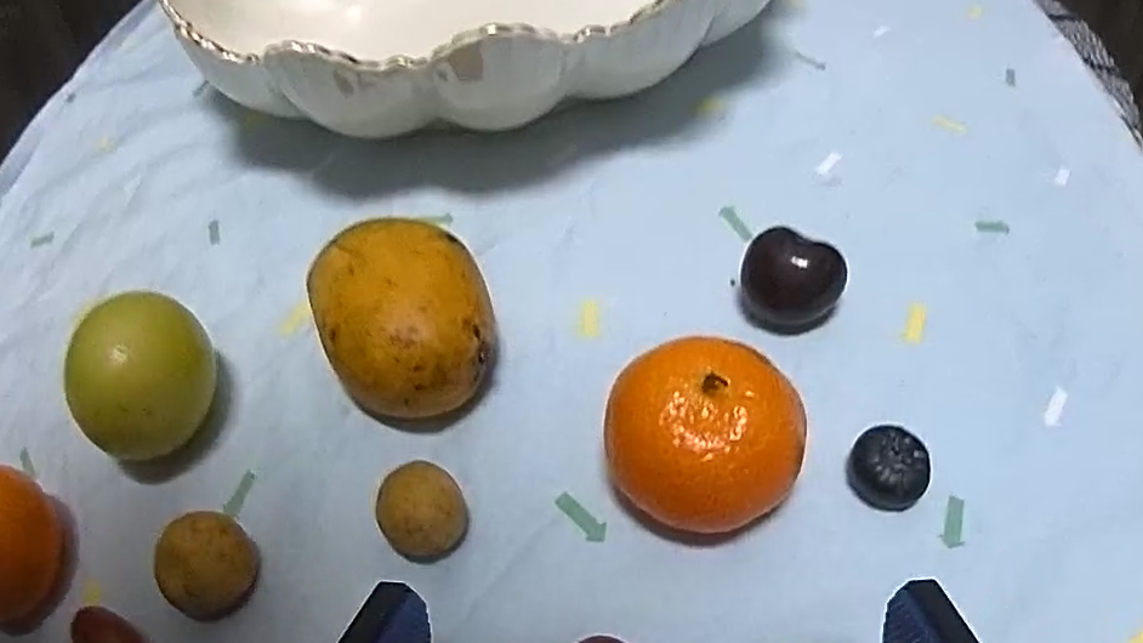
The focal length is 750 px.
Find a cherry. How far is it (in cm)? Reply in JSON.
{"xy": [792, 278], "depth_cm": 20.2}
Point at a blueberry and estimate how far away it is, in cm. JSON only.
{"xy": [890, 465], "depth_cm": 17.8}
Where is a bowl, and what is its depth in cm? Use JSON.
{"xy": [255, 64], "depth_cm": 20.4}
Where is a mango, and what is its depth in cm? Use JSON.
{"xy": [402, 322], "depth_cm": 17.7}
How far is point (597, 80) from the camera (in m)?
0.233
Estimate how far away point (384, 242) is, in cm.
19.4
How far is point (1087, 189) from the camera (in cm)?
24.9
